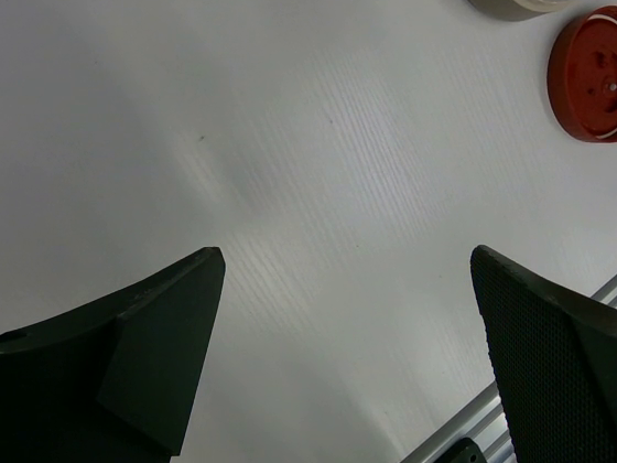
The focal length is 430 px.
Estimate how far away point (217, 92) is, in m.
0.266
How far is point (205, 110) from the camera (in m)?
0.264
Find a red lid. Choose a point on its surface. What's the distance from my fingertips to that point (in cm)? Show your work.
Where the fingertips would meet: at (343, 258), depth ≈ 14.9 cm
Red lid: at (603, 57), depth ≈ 38.3 cm
Forward = object depth − fingertip depth = 38.3 − 14.9 = 23.4 cm
Right of the fingertips ≈ 23.5 cm
Down from the fingertips ≈ -14.9 cm
Total distance = √(forward² + right² + down²) = √(23.4² + 23.5² + (-14.9)²) = 36.4 cm
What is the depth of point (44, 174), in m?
0.235
